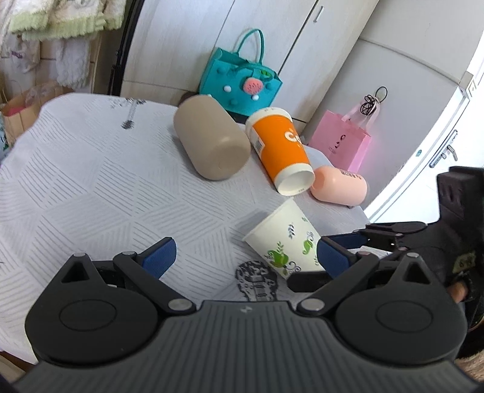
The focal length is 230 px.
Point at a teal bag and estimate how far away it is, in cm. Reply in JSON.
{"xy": [244, 86], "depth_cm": 76.8}
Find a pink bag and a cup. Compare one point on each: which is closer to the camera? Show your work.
Pink bag: pixel (343, 141), depth ≈ 95.1 cm
Cup: pixel (284, 239), depth ≈ 18.8 cm
Comparison: 18.8 < 95.1
Answer: cup
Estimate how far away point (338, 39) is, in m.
0.906
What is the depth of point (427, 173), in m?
0.766
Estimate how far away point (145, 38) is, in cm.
68.3
